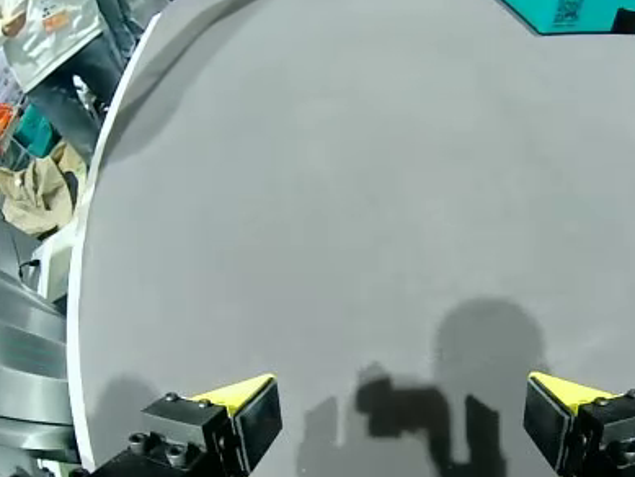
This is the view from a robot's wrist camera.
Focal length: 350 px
camera-to-point (462, 471) distance = 6.7 inches
point (203, 43) depth from viewpoint = 19.5 inches
nearer item, point (418, 401) vs point (343, 314) = point (418, 401)
point (521, 201) depth (from camera) = 9.1 inches
line length point (629, 7) to point (521, 201) = 14.3 inches
point (629, 7) distance from viewpoint = 9.2 inches
lens-to-point (294, 399) distance = 8.8 inches
